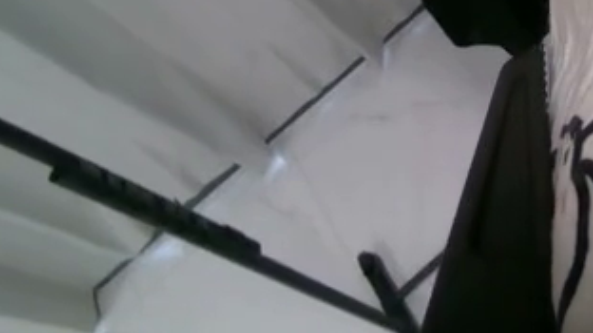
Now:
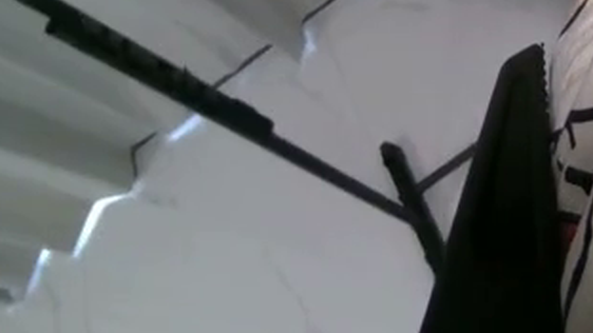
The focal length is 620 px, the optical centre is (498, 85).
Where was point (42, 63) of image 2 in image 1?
[5, 209]
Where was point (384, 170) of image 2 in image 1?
[365, 280]
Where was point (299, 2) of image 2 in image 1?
[264, 121]
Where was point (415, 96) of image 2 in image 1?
[387, 202]
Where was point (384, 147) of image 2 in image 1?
[362, 257]
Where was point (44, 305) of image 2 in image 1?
out of view
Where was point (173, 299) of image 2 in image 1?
out of view
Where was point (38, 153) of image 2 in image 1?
out of view
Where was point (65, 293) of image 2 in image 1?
out of view
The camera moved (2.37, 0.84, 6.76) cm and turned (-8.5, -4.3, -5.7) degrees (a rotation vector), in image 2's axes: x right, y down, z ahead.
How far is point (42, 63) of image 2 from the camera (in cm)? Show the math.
Match in image 1: (5, 209)
Lens distortion: too large to triangulate
Depth ~ 125.9 cm
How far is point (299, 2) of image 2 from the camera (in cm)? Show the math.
Match in image 1: (264, 121)
Lens distortion: small
With the camera's turn undone = (264, 121) rotated by (8.5, 4.3, 5.7) degrees = (317, 8)
Disparity in x = 317 - 299 = 18 px
Pixels from centre = 317 - 498 = -181 px
Depth = (focal length * move right - pixels from centre * move ahead) / disparity = (620 * 2.37 - (-181) * 6.76) / 18 = (1469.4 - (-1223.56)) / 18 = 2692.96 / 18 = 149.6 cm
